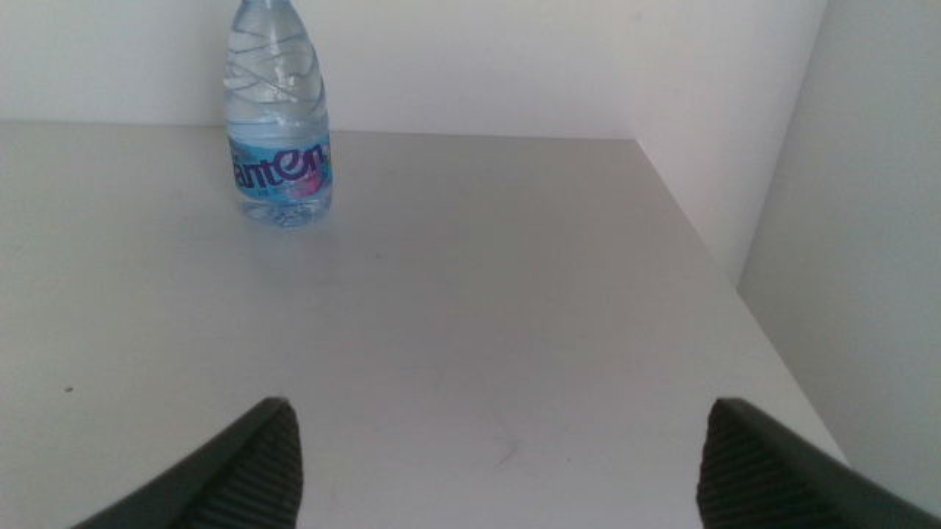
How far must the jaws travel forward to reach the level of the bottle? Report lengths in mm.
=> 336 mm
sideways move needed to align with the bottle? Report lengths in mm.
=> left by 132 mm
